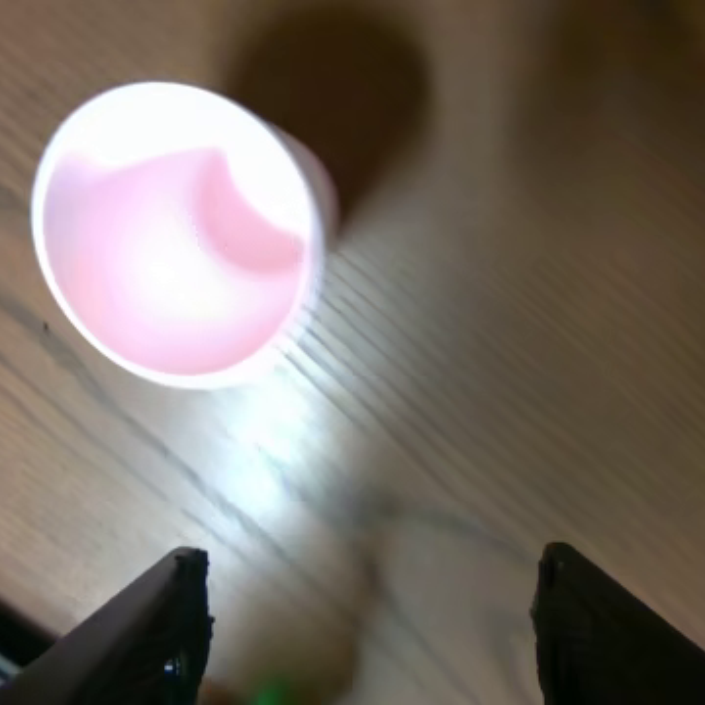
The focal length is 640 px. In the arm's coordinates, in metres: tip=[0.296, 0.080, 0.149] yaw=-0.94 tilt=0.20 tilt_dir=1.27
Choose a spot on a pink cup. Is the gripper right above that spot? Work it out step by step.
Pink cup: pixel (179, 234)
Where the gripper would land: (404, 318)
Gap right in the picture ≈ -0.085 m
Gap up in the picture ≈ 0.033 m
Picture right, in the arm's axes = (cos(yaw), sin(yaw)) = (cos(-0.94), sin(-0.94)) = (0.590, -0.808)
Picture up, in the arm's axes = (-sin(yaw), cos(yaw)) = (0.808, 0.590)
Move = gap right * picture right + gap up * picture up = -0.085 * (0.590, -0.808) + 0.033 * (0.808, 0.590) = (-0.023, 0.088) m
Goal = tip + move = (0.296, 0.080) + (-0.023, 0.088) = (0.273, 0.168) m
Length of the move = sqrt((-0.023)^2 + 0.088^2) = 0.091 m
Lined up (within 0.02 m)? 0.091 >= 0.02, so no
